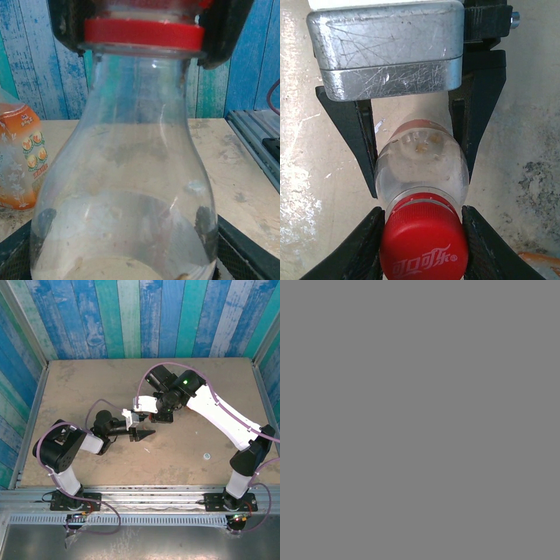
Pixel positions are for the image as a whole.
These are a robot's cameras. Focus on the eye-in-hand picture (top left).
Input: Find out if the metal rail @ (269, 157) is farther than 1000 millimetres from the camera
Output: Nope
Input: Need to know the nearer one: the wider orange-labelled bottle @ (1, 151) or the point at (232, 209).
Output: The wider orange-labelled bottle @ (1, 151)
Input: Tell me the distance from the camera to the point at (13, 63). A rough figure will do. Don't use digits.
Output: Six hundred seventy-six millimetres
